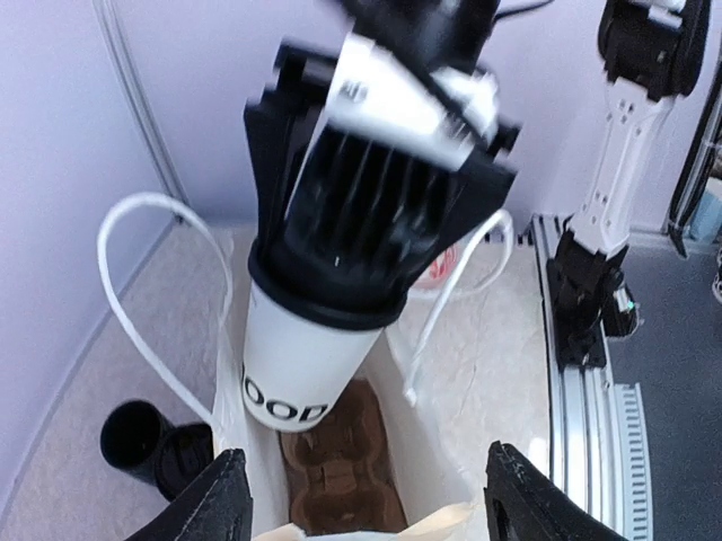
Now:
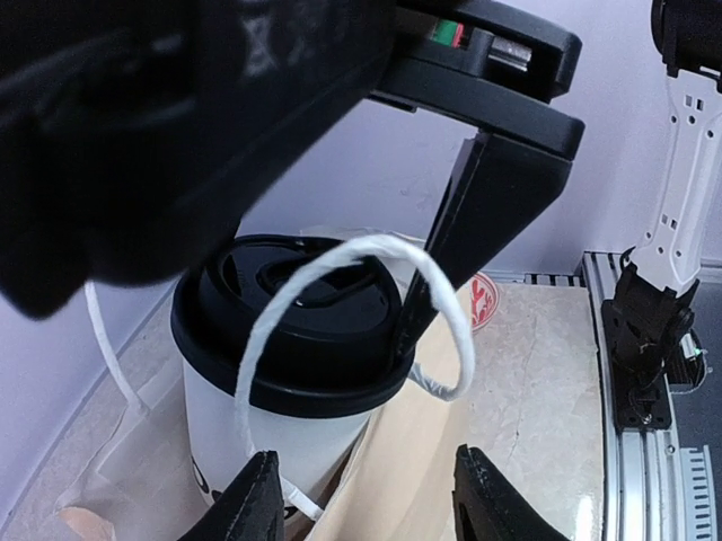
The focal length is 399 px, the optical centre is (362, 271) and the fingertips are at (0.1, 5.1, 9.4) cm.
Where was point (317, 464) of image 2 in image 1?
[345, 368]
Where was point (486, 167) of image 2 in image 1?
[464, 195]
